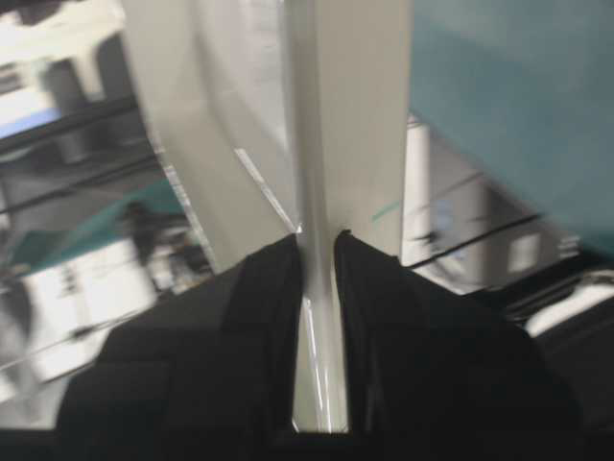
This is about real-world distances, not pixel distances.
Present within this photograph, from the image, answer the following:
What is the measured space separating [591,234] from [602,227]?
0.02 metres

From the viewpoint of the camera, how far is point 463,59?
616 millimetres

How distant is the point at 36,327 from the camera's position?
10.869ft

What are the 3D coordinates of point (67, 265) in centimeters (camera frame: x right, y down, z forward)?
(-125.5, 13.9, 332.2)

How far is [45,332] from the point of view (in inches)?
131.75

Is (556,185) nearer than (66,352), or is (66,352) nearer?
(556,185)

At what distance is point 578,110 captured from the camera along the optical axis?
49.7 centimetres

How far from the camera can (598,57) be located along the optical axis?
0.46 meters

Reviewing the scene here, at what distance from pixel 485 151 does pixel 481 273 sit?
2.355ft

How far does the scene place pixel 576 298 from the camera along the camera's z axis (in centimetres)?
58.3

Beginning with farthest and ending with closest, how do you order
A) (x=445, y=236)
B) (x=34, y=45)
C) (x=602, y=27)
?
1. (x=34, y=45)
2. (x=445, y=236)
3. (x=602, y=27)

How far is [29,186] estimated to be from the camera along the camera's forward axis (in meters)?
3.29

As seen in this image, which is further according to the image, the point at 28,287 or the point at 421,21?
the point at 28,287

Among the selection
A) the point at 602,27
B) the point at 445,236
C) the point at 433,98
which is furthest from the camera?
the point at 445,236

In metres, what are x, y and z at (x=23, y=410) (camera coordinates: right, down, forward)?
(-1.437, 0.879, 3.200)

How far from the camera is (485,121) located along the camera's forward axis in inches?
24.42

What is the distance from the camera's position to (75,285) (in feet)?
11.01

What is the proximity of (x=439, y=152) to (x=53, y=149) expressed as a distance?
104.41 inches

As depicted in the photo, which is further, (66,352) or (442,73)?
(66,352)

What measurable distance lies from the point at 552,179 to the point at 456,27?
0.18 m

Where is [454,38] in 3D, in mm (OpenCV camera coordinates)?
(150, -199, 618)

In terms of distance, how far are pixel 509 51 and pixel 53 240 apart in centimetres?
305.1

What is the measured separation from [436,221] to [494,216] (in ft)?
0.72
